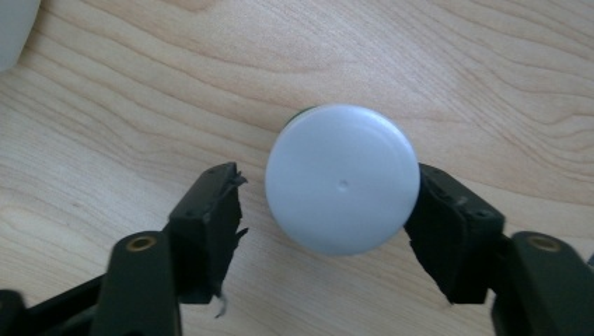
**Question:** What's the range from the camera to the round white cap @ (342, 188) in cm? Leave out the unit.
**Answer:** 7.3

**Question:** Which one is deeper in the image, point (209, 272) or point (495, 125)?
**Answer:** point (495, 125)

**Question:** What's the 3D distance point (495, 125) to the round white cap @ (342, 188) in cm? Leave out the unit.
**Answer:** 9.7

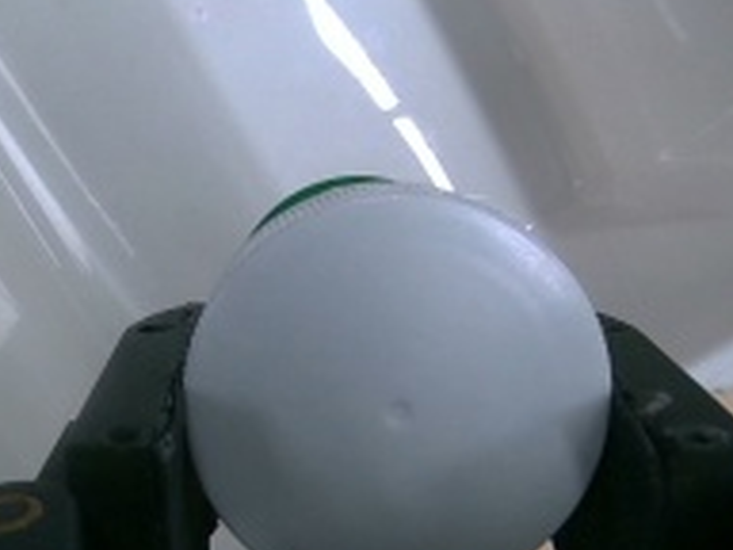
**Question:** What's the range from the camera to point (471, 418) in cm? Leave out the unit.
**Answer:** 8.1

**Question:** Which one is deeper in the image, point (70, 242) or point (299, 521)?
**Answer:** point (70, 242)

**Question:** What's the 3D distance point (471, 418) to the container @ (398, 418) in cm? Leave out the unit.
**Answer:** 0.7

